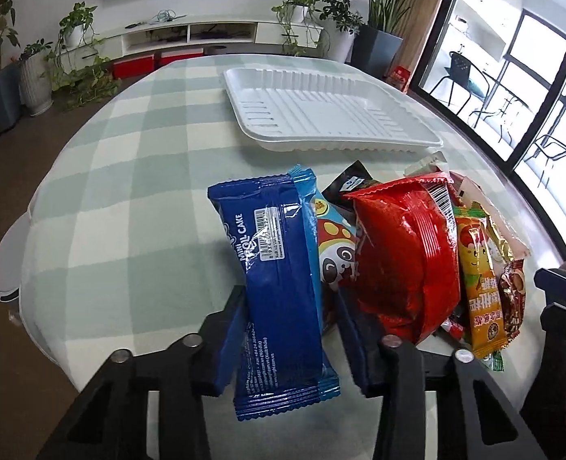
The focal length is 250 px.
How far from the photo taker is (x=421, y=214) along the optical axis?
99 mm

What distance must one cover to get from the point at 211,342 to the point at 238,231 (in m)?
0.05

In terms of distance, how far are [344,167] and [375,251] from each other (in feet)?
0.53

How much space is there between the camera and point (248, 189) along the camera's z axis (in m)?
0.12

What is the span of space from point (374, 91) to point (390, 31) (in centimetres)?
201.2

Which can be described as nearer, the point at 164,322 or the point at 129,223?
the point at 164,322

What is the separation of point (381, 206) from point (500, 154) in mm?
2519

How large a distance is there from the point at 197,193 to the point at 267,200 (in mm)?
103

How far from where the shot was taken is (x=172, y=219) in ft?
0.58

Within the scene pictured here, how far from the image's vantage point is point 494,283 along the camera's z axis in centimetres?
13.2

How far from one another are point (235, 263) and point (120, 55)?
1.93m

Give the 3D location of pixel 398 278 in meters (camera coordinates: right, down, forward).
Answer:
(0.051, 0.021, 0.101)

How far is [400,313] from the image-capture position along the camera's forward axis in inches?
4.28

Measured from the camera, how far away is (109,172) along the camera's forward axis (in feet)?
0.64

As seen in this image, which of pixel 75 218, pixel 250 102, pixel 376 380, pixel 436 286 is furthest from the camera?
pixel 250 102

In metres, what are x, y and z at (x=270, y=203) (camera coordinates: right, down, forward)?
(-0.006, -0.012, 0.116)

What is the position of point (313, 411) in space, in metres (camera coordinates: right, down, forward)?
(0.016, 0.101, 0.113)

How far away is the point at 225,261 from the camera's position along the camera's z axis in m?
0.16

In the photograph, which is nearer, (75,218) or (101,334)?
(101,334)

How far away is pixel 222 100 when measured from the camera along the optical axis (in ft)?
0.98

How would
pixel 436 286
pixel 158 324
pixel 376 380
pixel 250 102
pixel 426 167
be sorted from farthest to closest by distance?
pixel 250 102, pixel 426 167, pixel 158 324, pixel 436 286, pixel 376 380

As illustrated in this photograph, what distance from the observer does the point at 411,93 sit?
2083 millimetres
